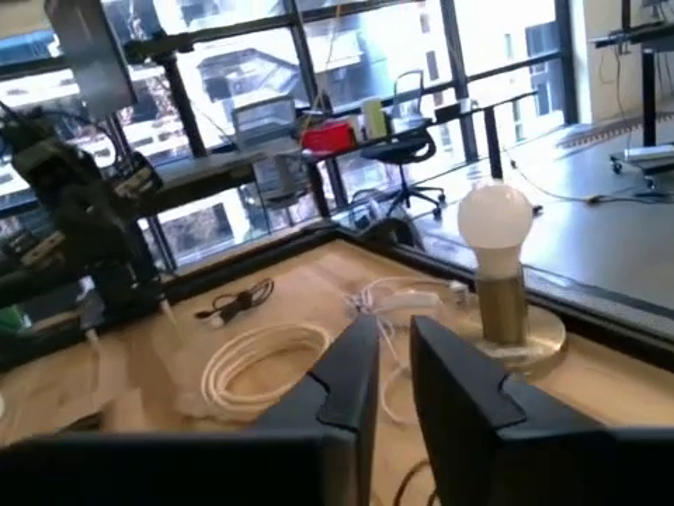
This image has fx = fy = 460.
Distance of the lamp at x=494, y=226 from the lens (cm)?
roughly 34.2 centimeters
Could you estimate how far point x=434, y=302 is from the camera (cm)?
roughly 46.3 centimeters
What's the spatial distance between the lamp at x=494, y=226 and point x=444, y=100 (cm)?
roughly 466.0 centimeters
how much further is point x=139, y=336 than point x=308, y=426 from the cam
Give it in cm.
roughly 58.7 centimeters
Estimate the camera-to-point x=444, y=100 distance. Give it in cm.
roughly 462.7 centimeters
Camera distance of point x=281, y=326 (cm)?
roughly 51.4 centimeters
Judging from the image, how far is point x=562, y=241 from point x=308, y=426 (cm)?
roughly 288.0 centimeters
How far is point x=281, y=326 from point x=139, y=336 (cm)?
roughly 25.4 centimeters
